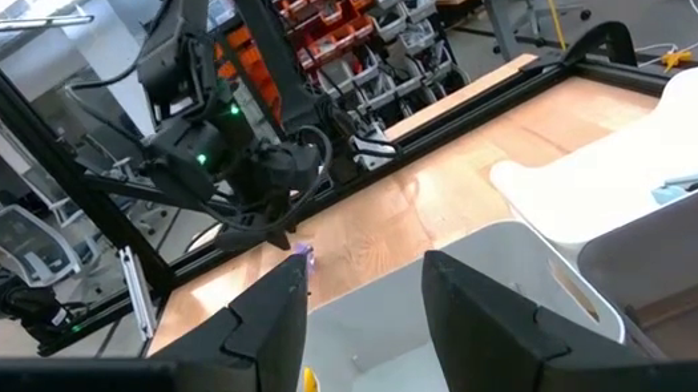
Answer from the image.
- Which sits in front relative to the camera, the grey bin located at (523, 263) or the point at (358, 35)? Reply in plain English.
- The nearer to the camera, of the grey bin located at (523, 263) and the point at (358, 35), is the grey bin located at (523, 263).
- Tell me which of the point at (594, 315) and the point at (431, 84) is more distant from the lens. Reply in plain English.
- Given the point at (594, 315) and the point at (431, 84), the farther one from the lens is the point at (431, 84).
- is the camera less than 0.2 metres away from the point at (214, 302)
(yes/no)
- no
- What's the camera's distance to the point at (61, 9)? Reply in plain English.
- In camera coordinates, the point at (61, 9) has a depth of 4.08 metres.
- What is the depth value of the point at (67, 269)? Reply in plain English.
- The depth of the point at (67, 269) is 3.09 metres.
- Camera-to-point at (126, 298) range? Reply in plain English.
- Measured from the camera, the point at (126, 298) is 0.75 metres away.
